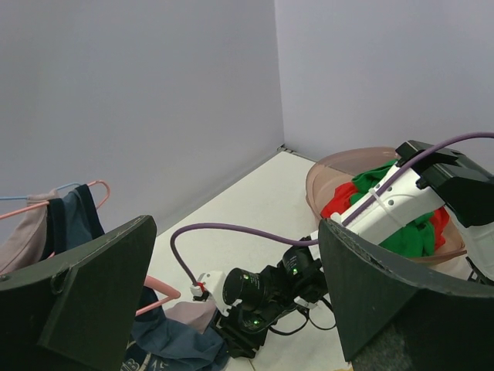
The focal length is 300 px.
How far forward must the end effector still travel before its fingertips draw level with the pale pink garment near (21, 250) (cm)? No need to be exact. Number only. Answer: 12
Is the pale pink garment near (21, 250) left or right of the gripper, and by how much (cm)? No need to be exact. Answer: left 32
